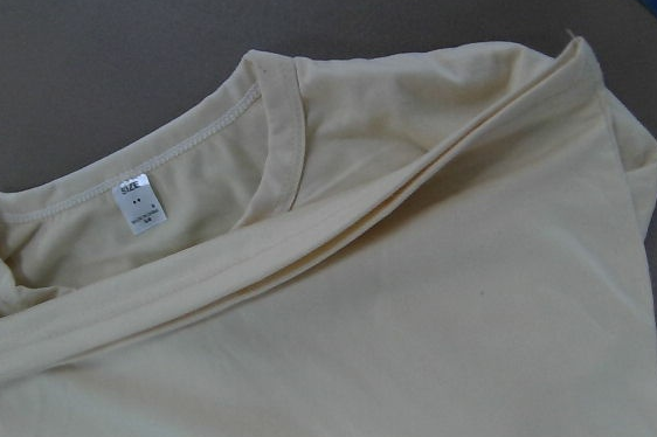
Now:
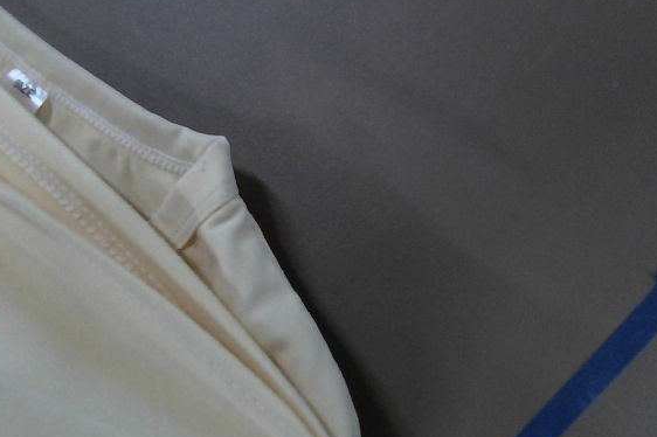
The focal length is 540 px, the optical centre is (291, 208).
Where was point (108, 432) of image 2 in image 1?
out of view
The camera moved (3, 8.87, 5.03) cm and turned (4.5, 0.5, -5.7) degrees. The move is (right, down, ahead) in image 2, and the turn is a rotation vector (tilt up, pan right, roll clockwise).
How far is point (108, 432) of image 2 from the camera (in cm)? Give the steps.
Same point in image 1: out of view, so can't triangulate
Depth ≈ 19.3 cm
